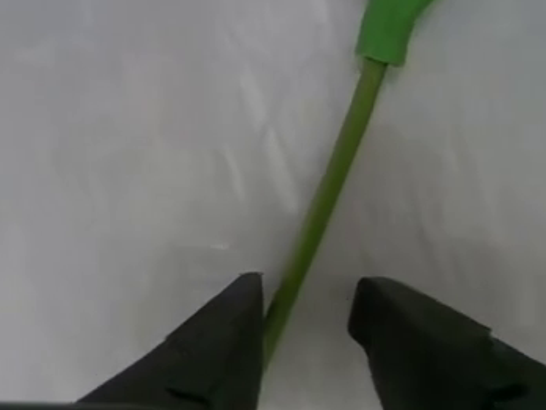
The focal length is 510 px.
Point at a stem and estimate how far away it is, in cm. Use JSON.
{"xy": [372, 73], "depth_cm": 8.5}
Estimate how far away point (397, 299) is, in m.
0.08
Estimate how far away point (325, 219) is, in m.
0.08
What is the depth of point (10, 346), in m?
0.09
